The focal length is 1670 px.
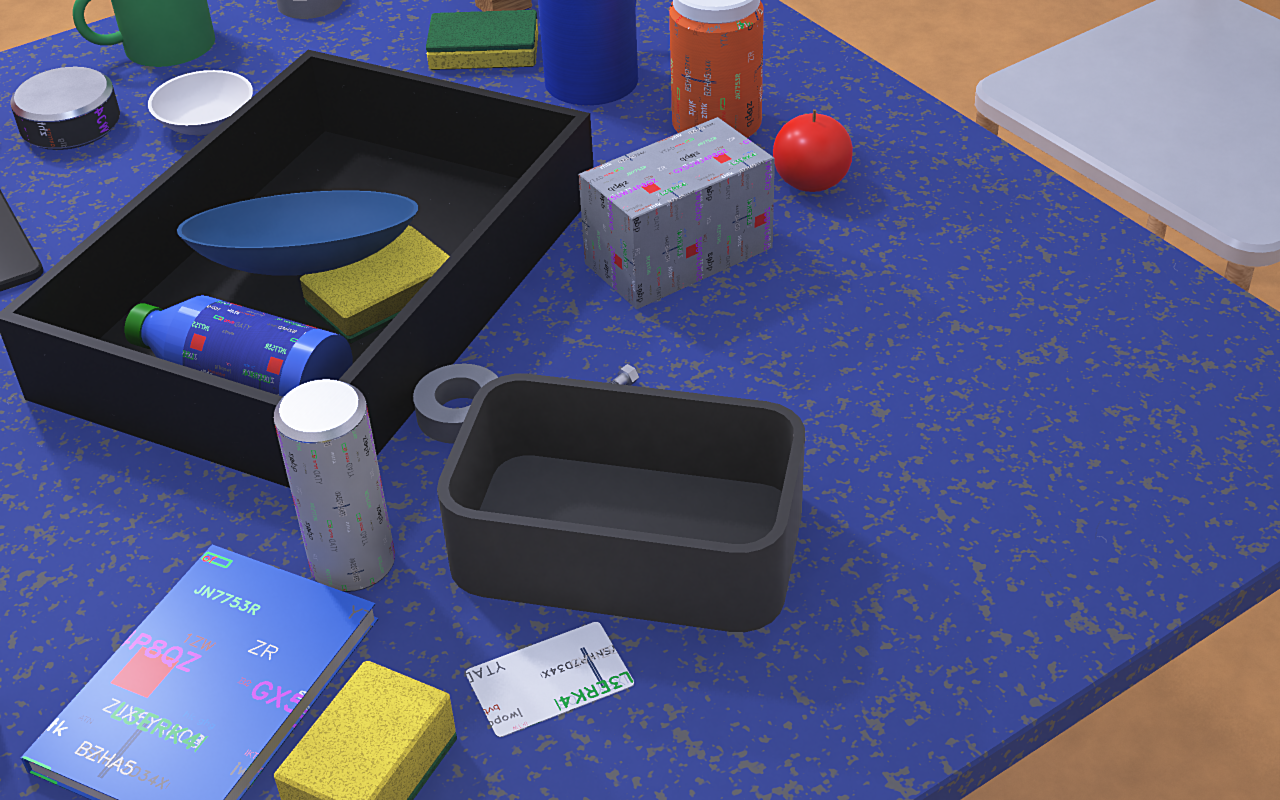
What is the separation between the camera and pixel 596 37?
139.9cm

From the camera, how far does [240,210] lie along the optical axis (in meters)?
1.27

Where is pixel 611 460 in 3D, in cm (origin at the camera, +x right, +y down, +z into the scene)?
(-1.9, 4.0, 110.0)

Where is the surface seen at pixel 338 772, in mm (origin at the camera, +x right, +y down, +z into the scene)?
(-159, 196, 882)

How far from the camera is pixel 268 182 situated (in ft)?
4.47

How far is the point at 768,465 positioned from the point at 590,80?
0.49 m

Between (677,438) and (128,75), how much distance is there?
72.2cm

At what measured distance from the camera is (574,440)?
3.594 ft

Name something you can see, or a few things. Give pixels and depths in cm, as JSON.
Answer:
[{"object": "bottle", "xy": [239, 344], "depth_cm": 111.6}]

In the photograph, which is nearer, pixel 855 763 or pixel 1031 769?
pixel 855 763

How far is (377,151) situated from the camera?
139.4 cm

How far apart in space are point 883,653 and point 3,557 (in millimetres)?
555

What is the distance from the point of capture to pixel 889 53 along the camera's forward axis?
296.0cm

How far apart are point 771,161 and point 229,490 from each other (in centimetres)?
45.2

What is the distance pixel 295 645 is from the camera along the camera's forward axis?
982 millimetres

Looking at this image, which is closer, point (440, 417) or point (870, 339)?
point (440, 417)

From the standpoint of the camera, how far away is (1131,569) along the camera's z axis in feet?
3.36

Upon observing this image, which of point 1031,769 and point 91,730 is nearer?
point 91,730
